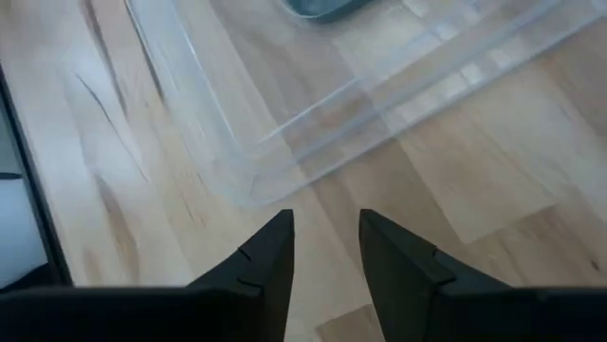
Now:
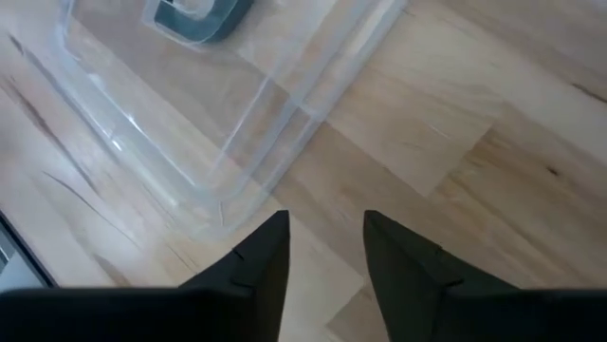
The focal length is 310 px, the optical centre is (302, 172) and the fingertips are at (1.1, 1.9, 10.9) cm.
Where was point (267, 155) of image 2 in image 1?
[322, 148]
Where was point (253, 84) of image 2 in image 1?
[339, 78]
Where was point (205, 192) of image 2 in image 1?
[244, 158]
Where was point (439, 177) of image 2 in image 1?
[485, 231]
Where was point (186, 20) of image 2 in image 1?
out of view
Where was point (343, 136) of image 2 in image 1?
[408, 158]
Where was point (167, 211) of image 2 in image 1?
[194, 160]
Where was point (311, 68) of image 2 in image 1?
[402, 87]
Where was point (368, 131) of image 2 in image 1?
[433, 163]
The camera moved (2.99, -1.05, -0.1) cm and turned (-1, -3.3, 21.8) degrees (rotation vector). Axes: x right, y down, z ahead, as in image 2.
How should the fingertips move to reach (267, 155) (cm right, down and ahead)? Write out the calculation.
In image 1: (322, 148)
Lens distortion: small
With the camera's turn undone = (322, 148) rotated by (1, 3.3, -21.8) degrees = (328, 133)
Shift in x = 328 − 267 = 61 px
Pixels from centre = 328 − 302 = 26 px
Depth = (focal length × move right − pixels from centre × move ahead) / shift = (310 × 2.99 − 26 × (-0.1)) / 61 = (926.9 − (-2.6)) / 61 = 929.5 / 61 = 15.2 cm
Right of the camera = (x − centre x) × depth / focal length = (267 − 302) × 15.2 / 310 = -1.7 cm
Down from the camera = (y − centre y) × depth / focal length = (155 − 172) × 15.2 / 310 = -0.8 cm
Offset = (right, down, depth) − fingertips = (-1.7, -0.8, 15.2) − (1.1, 1.9, 10.9) = (-2.8, -2.7, 4.3) cm
Would the fingertips close on that exact spot? no
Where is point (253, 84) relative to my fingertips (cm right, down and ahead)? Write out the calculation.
In image 1: (339, 78)
Lens distortion: small
With the camera's turn undone = (339, 78) rotated by (1, 3.3, -21.8) degrees = (318, 61)
Shift in x = 318 − 253 = 65 px
Pixels from centre = 318 − 302 = 16 px
Depth = (focal length × move right − pixels from centre × move ahead) / shift = (310 × 2.99 − 16 × (-0.1)) / 65 = (926.9 − (-1.6)) / 65 = 928.5 / 65 = 14.3 cm
Right of the camera = (x − centre x) × depth / focal length = (253 − 302) × 14.3 / 310 = -2.3 cm
Down from the camera = (y − centre y) × depth / focal length = (84 − 172) × 14.3 / 310 = -4.1 cm
Offset = (right, down, depth) − fingertips = (-2.3, -4.1, 14.3) − (1.1, 1.9, 10.9) = (-3.4, -6.0, 3.4) cm
Would the fingertips close on that exact spot? no
